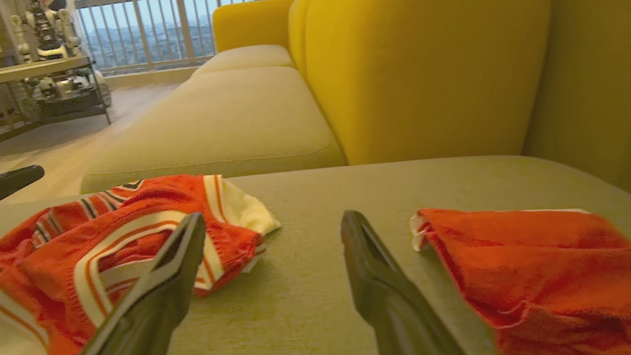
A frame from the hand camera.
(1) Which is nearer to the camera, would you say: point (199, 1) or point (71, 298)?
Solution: point (71, 298)
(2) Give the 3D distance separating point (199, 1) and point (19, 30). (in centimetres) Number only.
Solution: 182.9
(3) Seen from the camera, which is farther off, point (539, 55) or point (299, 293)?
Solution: point (539, 55)
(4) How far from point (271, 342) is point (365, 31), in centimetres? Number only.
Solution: 52.8
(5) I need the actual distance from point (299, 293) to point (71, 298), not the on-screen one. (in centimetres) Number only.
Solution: 16.5
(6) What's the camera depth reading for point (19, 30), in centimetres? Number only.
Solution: 232.1
